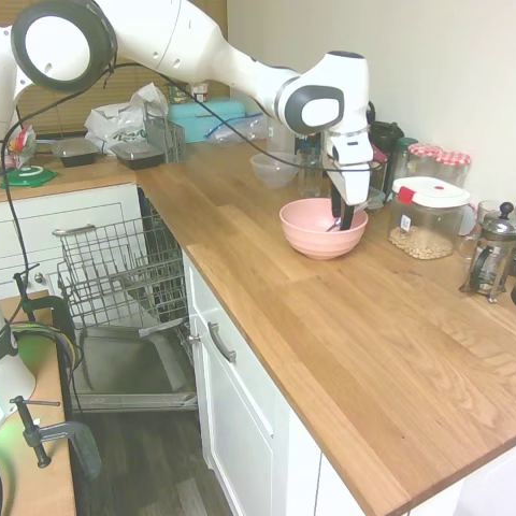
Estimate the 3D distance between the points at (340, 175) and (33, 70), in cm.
53.5
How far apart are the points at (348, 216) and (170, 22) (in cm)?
48.4
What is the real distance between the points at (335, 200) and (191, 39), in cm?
47.4
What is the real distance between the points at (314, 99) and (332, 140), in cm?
10.4
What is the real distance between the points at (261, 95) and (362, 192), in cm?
26.7
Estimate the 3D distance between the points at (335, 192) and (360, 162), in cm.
17.0
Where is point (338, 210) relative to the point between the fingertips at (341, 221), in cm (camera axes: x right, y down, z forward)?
-0.3, -2.9, 2.4
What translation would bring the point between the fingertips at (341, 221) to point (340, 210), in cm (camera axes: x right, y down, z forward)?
0.2, -2.9, 2.4
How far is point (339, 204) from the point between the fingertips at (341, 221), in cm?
4.3
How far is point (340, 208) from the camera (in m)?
0.941
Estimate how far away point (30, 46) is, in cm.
47.3
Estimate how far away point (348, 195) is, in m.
0.771
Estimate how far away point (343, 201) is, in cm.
83.7
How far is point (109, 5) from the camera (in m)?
0.531
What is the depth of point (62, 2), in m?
0.482
